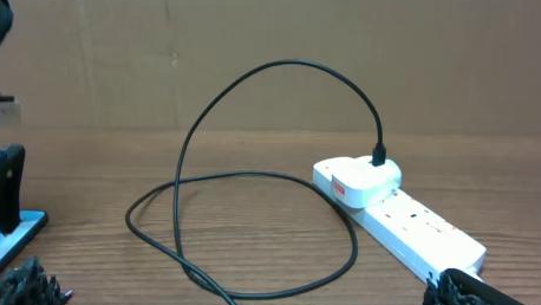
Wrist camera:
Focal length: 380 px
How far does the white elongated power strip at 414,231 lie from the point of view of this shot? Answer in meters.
0.361
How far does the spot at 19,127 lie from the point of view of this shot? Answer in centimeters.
65.7
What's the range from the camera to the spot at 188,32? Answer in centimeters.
57.5
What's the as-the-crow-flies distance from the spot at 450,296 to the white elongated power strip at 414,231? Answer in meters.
0.287
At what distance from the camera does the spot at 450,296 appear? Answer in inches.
3.6
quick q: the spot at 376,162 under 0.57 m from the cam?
Yes.
